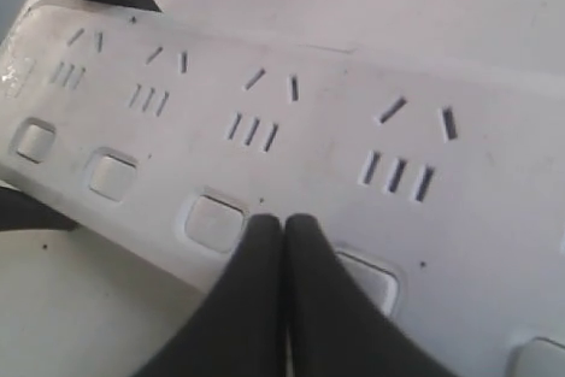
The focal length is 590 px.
How far is the power strip seen at (482, 198) from the fingertips, broken down into sideways, up-down and forward-back? No need to be exact. Don't use digits.
Right by forty millimetres, up by twenty millimetres, back by five millimetres

